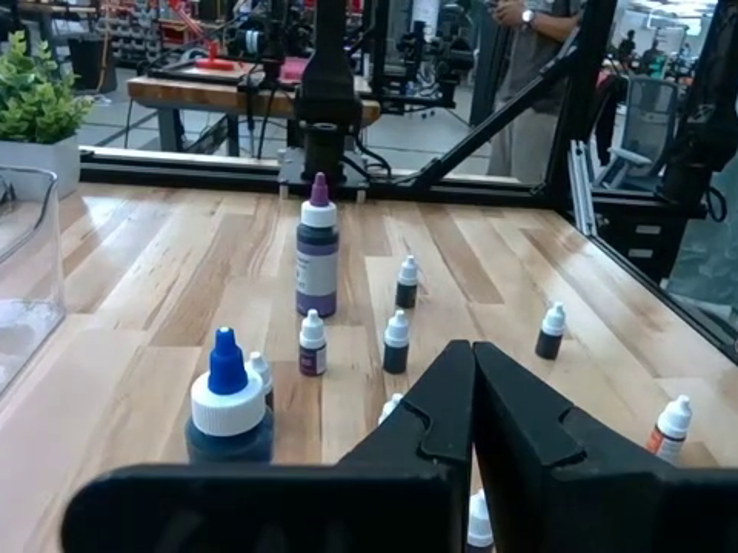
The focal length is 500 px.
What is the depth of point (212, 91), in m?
1.272
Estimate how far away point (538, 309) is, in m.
0.491
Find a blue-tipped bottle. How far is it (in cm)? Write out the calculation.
Pixel: (229, 424)
Edge pixels: (192, 396), (264, 394)
Size in pixels = √((264 - 192)² + (396 - 394)²) = 72 px
Real size ≈ 2.7 cm
Distance from the camera = focal length · real size / size in pixels = 500 · 2.7 / 72 = 18.8 cm
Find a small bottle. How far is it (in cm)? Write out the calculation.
Pixel: (554, 323)
Edge pixels: (544, 358), (559, 302)
Size in pixels = √((559 - 544)² + (358 - 302)²) = 58 px
Real size ≈ 4.9 cm
Distance from the camera = focal length · real size / size in pixels = 500 · 4.9 / 58 = 42.2 cm
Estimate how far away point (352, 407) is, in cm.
33.5
